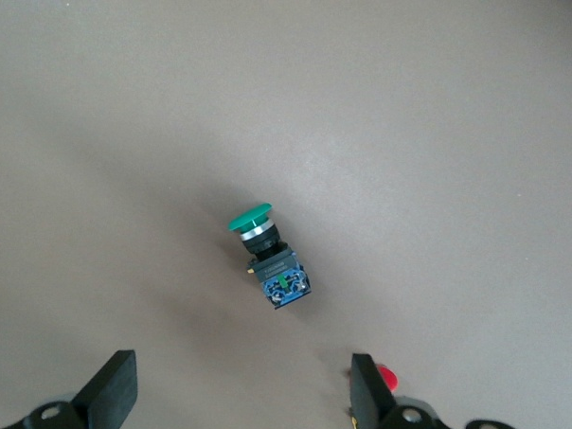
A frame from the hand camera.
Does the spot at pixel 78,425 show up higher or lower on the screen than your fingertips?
lower

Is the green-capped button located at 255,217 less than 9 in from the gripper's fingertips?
yes

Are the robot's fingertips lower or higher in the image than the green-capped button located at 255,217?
lower

